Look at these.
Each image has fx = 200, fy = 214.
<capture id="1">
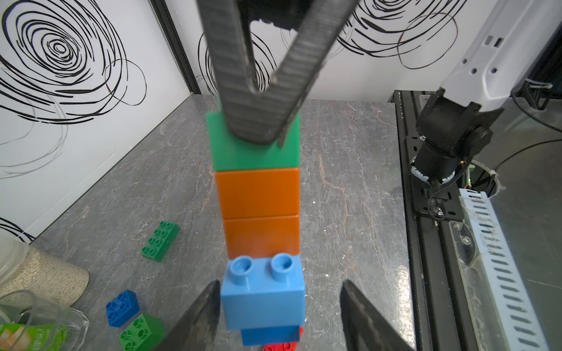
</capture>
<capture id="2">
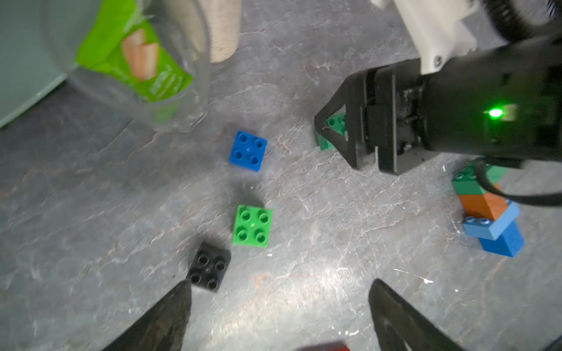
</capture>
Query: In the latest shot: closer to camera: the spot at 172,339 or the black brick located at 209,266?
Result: The spot at 172,339.
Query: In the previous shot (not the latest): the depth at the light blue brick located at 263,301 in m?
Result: Around 0.074 m.
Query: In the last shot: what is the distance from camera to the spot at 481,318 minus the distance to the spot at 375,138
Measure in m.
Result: Around 0.155 m.
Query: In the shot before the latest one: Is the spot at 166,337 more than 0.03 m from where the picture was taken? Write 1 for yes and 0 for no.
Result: 1
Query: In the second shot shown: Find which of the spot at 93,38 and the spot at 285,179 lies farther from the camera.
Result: The spot at 285,179.
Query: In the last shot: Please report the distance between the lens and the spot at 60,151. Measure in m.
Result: Around 0.173 m.
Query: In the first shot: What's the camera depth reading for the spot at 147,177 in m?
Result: Around 0.490 m.
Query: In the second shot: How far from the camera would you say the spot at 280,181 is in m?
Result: Around 0.223 m.
